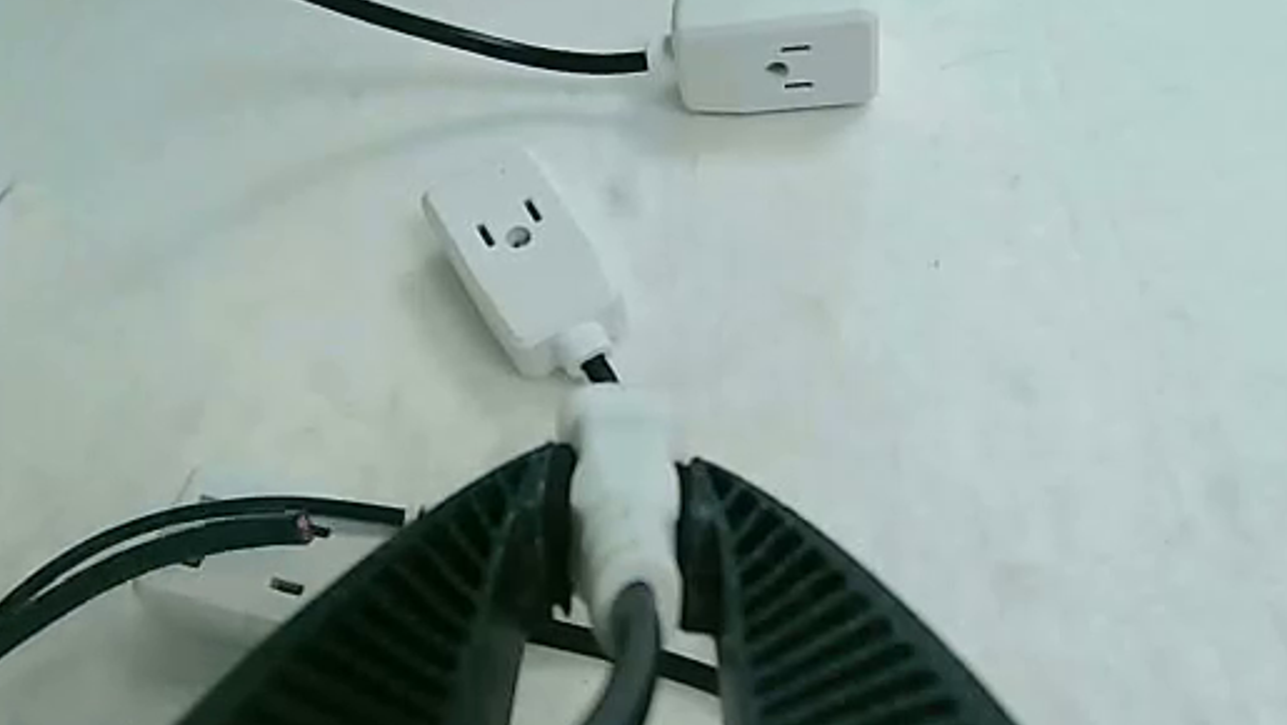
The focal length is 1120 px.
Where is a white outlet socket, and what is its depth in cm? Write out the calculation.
Position in the image: (523, 256)
Endpoints: (466, 291), (583, 229)
Span in pixels = √((583 - 466)² + (291 - 229)²) = 132 px
Real span ≈ 3.0 cm
Depth = focal length · real span / span in pixels = 1120 · 3.0 / 132 = 25.5 cm
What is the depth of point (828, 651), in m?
0.099
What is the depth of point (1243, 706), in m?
0.203
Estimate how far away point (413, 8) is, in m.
0.333
